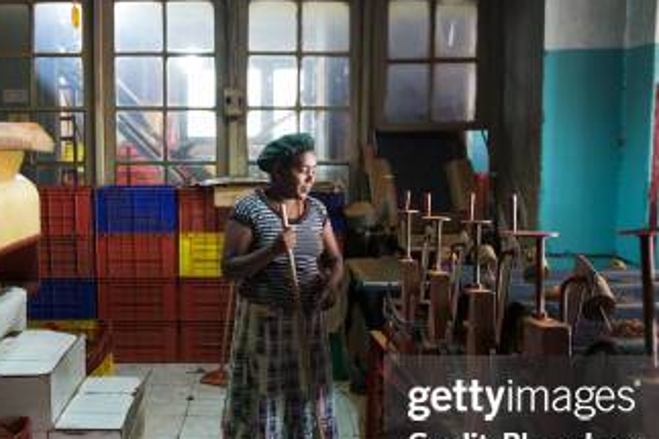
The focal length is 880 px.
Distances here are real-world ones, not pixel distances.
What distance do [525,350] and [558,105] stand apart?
15.8ft

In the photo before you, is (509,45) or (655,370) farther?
(509,45)

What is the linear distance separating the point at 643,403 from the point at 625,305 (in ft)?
4.77

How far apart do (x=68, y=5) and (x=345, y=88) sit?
8.33ft

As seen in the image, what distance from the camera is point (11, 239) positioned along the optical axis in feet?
16.6

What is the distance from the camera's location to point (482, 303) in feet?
8.22

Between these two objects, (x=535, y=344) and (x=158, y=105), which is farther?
(x=158, y=105)

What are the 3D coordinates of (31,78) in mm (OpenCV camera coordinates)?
(-2647, -1249, 7765)

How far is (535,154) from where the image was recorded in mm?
6873

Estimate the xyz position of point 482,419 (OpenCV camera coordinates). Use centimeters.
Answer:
(41, 54, 238)

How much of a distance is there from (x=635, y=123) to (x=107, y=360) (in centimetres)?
410

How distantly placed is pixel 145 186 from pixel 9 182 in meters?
1.77

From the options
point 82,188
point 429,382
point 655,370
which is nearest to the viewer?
point 655,370

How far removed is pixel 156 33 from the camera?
7.83 meters

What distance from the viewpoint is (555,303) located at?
287 centimetres

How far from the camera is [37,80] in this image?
7.77 metres

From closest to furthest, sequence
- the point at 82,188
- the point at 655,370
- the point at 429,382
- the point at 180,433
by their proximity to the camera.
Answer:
the point at 655,370 → the point at 429,382 → the point at 180,433 → the point at 82,188

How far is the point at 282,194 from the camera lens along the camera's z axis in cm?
407

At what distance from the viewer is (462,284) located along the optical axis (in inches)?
136

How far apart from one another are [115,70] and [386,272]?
3.30 metres

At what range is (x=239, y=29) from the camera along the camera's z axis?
306 inches

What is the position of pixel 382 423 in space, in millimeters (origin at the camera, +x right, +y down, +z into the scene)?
(276, 1067, 4573)

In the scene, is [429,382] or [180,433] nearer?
[429,382]
